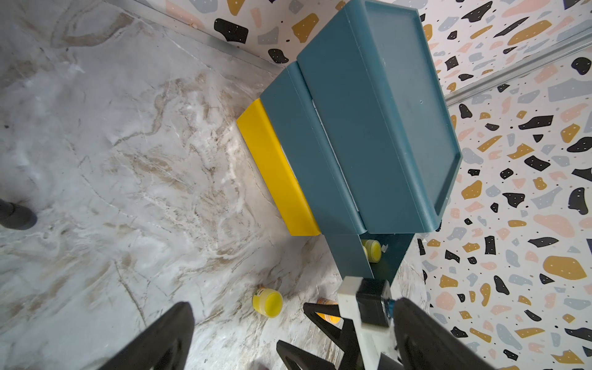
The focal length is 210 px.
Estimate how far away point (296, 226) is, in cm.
33.7
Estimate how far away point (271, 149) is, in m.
0.292
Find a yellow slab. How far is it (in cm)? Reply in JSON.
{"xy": [256, 127], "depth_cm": 29.4}
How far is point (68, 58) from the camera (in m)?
0.223
